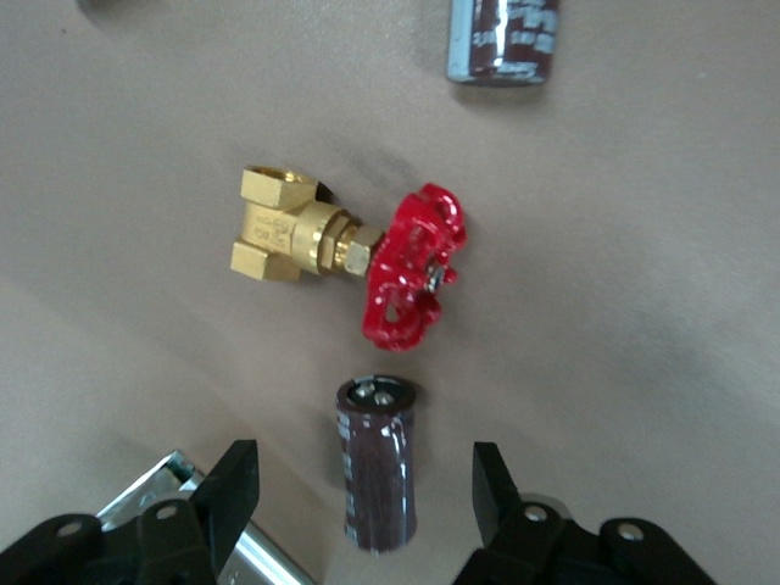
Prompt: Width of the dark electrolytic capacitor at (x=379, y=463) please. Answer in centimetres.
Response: 2.5 cm.

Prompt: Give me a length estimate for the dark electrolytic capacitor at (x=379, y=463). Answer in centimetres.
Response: 6.7 cm.

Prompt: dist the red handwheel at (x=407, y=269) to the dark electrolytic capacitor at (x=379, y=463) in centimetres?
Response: 7.7 cm.

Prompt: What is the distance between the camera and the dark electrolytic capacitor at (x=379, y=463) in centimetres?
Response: 16.5 cm.

